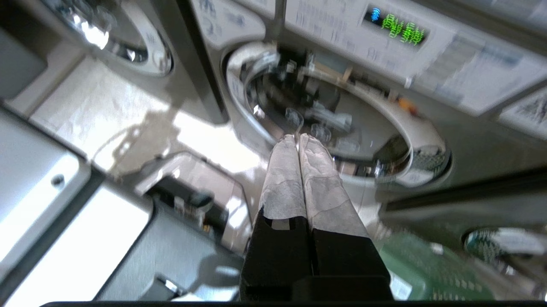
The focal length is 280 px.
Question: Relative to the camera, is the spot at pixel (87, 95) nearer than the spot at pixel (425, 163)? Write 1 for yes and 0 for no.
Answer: 0

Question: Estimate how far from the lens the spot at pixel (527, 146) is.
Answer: 37.8 cm

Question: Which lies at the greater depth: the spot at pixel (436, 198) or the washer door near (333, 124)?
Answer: the spot at pixel (436, 198)

